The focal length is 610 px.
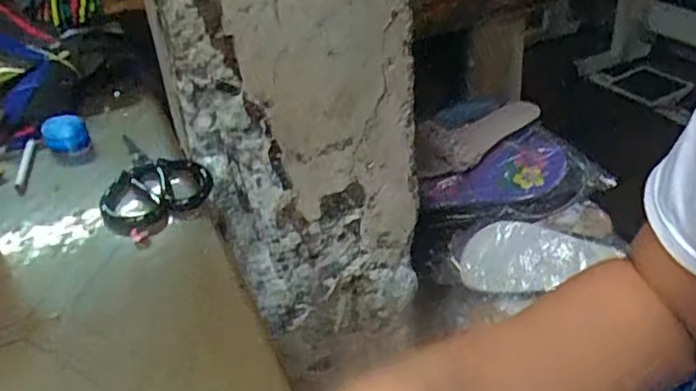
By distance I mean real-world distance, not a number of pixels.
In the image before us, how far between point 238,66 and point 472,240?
39.8 centimetres

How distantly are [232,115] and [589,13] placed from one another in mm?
1001

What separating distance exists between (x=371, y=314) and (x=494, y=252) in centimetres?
18.1

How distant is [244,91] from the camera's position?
515 millimetres

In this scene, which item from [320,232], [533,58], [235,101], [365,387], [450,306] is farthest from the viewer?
[533,58]

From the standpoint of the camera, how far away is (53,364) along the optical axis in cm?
40.9

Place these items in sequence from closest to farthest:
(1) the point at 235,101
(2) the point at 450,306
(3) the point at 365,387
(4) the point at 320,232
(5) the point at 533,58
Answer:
(3) the point at 365,387
(1) the point at 235,101
(4) the point at 320,232
(2) the point at 450,306
(5) the point at 533,58

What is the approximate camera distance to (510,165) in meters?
0.849

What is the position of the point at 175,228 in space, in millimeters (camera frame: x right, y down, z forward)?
(-148, 29, 524)

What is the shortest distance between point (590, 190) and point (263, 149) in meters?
0.504

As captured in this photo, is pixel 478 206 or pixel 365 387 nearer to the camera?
pixel 365 387

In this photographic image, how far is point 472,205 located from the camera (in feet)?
2.667

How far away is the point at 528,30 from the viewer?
1146mm

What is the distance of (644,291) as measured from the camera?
0.358 meters

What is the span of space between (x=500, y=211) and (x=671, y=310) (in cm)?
46.2

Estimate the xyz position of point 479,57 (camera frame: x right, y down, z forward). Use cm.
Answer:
(22.8, -23.9, 105.4)

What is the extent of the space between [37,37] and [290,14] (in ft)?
1.849

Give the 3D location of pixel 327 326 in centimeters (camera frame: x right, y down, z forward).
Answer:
(-2.3, 14.6, 67.8)

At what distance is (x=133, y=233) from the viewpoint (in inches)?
20.71

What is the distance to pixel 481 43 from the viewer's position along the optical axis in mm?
1039

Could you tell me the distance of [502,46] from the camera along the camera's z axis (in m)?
1.100

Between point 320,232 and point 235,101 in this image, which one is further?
point 320,232

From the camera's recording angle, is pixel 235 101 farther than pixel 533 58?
No
